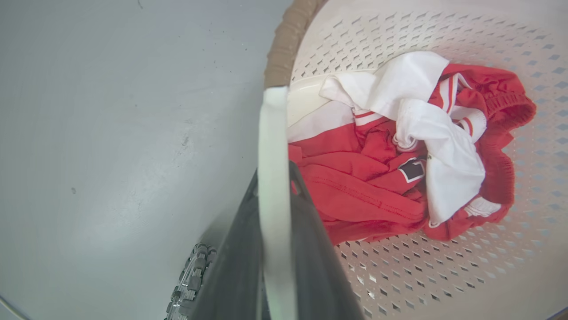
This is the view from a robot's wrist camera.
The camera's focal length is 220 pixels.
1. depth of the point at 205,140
I'd say 16.1 inches.
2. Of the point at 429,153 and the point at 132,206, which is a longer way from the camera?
I'd go with the point at 132,206.
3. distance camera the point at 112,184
17.2 inches.
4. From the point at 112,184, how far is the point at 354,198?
Roughly 18.7 inches.
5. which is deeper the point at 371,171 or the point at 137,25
The point at 137,25.
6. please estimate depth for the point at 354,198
Maybe 8.8 inches.
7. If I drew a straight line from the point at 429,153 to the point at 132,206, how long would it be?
Just about 20.5 inches.
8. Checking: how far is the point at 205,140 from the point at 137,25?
approx 10.4 inches
